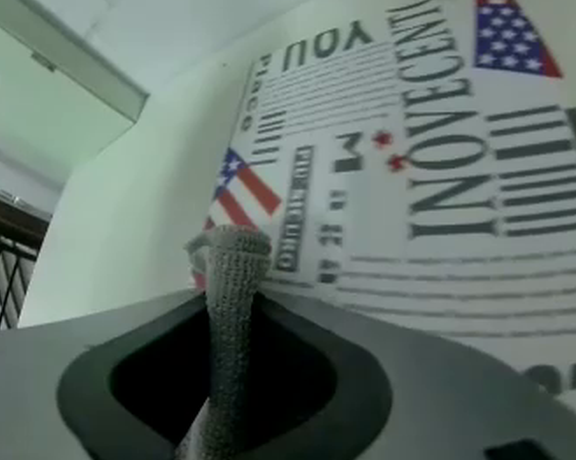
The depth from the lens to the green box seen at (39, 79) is 22.9 cm.
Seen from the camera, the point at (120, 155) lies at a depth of 33.3 cm.
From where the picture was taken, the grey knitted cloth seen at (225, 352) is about 9.7 cm away.
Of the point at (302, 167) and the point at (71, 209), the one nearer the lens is the point at (302, 167).
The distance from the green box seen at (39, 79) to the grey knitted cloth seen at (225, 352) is 42.5 cm.
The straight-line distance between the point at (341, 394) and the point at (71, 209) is 50.6 cm.
